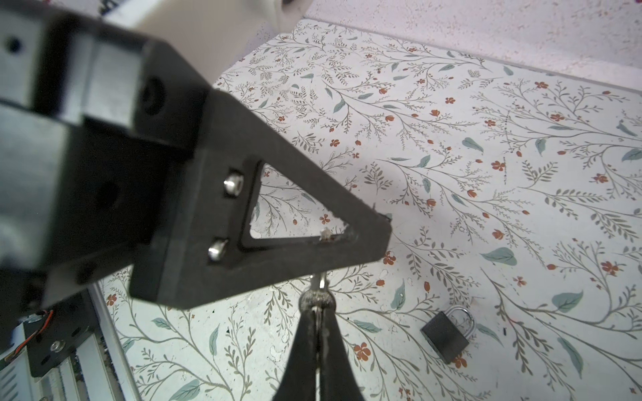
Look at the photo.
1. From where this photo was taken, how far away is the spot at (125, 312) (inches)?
roughly 11.2 inches
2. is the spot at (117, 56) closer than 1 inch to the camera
nope
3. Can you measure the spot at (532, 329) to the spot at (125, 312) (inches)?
roughly 17.9 inches
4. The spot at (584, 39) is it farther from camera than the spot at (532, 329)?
yep
